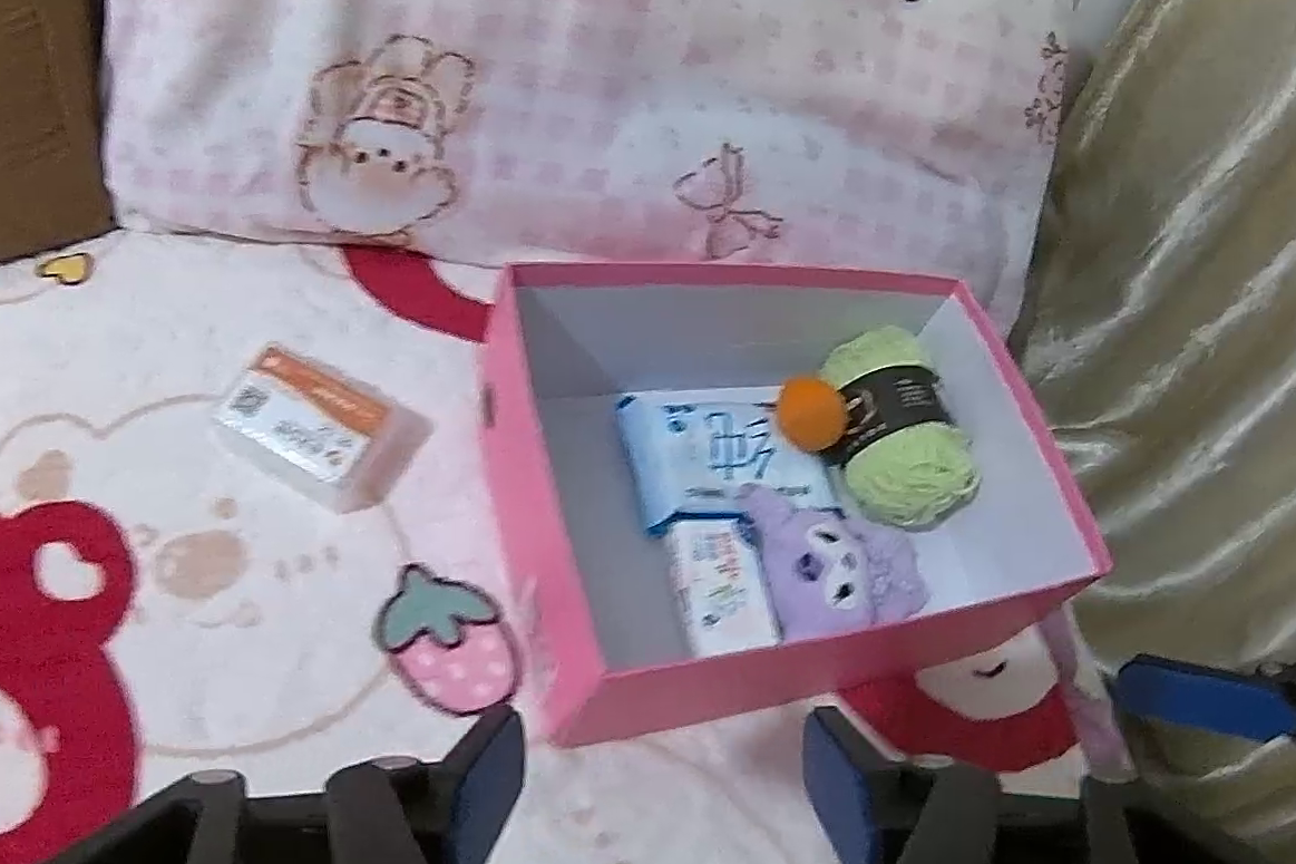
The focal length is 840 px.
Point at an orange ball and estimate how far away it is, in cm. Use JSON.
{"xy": [809, 407], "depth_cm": 45.7}
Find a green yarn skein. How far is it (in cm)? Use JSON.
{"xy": [914, 473], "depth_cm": 44.6}
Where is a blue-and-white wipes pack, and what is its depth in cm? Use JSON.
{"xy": [698, 447], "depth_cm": 45.6}
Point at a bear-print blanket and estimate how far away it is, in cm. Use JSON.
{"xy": [29, 603], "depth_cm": 32.5}
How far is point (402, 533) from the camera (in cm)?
41.1
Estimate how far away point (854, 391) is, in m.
0.473
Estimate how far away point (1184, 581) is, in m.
0.665
